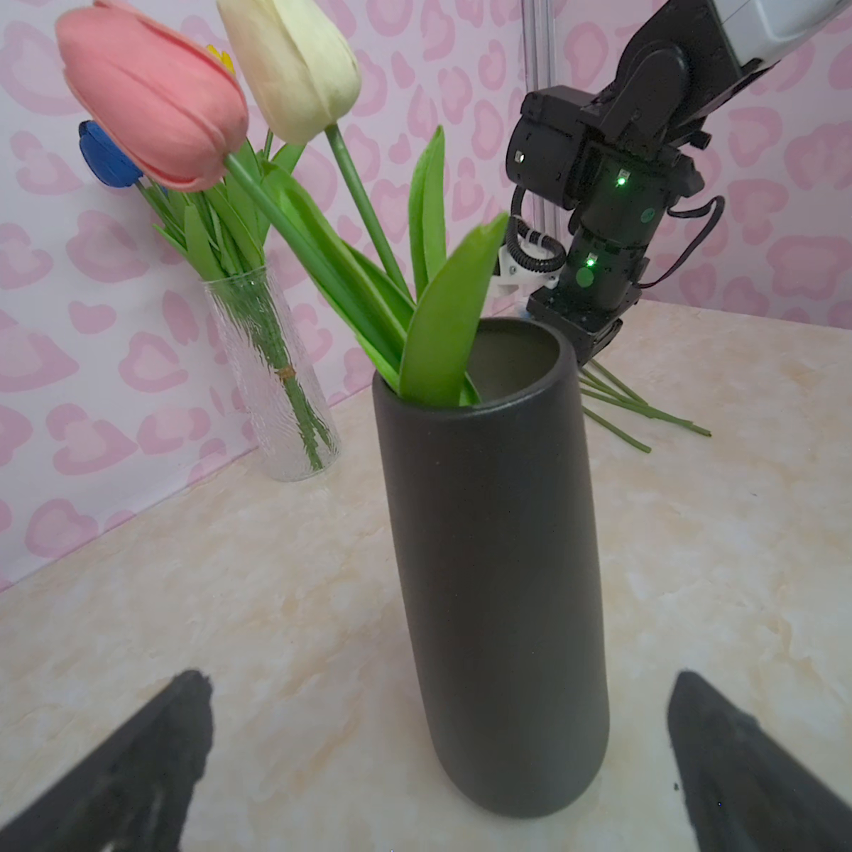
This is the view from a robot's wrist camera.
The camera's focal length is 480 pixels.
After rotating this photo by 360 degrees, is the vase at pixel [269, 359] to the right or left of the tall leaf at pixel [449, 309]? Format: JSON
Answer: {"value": "left"}
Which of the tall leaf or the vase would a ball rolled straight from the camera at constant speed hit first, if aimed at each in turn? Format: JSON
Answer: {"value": "the tall leaf"}
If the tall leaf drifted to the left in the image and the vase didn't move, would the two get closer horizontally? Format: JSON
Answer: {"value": "yes"}
